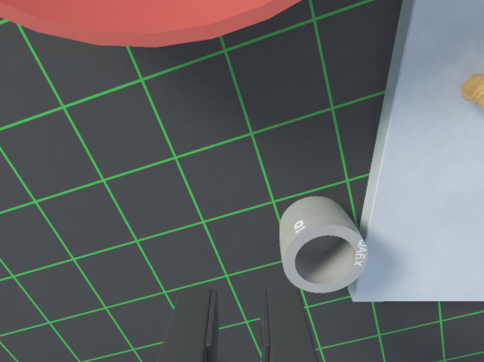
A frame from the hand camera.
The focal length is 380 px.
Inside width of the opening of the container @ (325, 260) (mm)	22
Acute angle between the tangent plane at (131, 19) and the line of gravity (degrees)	25
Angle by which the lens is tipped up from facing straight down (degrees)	26
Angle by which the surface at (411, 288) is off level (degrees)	0
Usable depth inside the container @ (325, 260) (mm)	18
